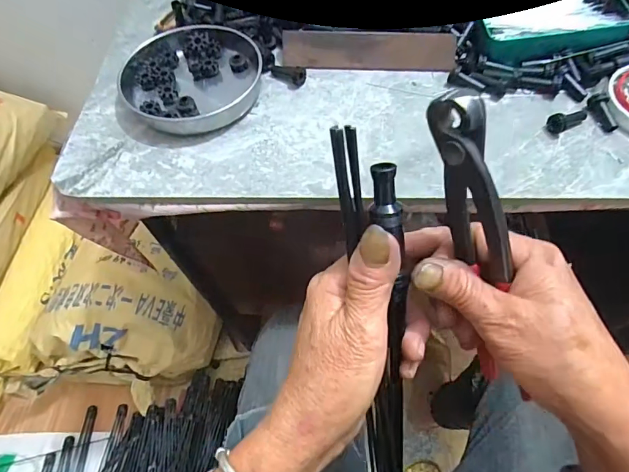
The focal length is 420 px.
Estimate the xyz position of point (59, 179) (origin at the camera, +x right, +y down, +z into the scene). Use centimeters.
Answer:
(-23.6, -5.3, 40.2)

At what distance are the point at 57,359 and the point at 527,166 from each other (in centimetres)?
101.4

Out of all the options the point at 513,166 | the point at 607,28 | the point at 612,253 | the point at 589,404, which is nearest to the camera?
the point at 589,404

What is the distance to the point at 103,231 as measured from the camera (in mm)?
479

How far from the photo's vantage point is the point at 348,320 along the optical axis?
0.212m

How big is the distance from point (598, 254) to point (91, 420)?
121.7 cm

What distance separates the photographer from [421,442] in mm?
980

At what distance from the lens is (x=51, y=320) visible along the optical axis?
0.923 meters

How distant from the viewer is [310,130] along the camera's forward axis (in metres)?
0.416

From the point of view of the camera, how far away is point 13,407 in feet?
3.568

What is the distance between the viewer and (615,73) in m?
0.408

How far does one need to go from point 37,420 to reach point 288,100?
3.595 ft

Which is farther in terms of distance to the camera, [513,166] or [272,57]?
[272,57]

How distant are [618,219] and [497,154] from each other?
599mm

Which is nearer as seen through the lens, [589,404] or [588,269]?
[589,404]

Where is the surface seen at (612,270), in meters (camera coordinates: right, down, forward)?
(0.608, 0.069, 0.825)

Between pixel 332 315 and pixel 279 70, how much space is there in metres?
0.328

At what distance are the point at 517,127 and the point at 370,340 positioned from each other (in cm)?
30.2

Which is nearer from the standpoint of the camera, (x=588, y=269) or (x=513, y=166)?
(x=513, y=166)

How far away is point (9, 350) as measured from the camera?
1.041 metres

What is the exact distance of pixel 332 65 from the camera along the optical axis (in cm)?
45.1

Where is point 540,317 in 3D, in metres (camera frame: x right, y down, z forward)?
(0.109, 0.039, 0.197)

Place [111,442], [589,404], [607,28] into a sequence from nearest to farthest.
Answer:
[589,404], [607,28], [111,442]
